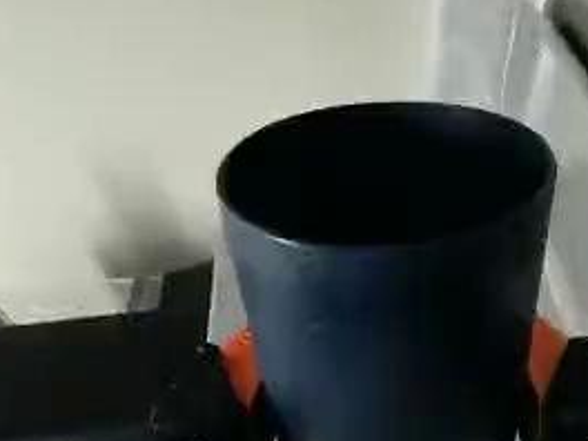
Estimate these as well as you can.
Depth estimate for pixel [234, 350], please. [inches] About 6.0 in.
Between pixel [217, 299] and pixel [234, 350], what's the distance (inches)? About 14.9 in.
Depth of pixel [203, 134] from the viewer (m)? About 0.590 m.
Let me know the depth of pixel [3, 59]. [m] About 0.539 m.
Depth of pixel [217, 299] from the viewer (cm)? About 52.5 cm.
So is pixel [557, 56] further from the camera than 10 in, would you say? Yes.
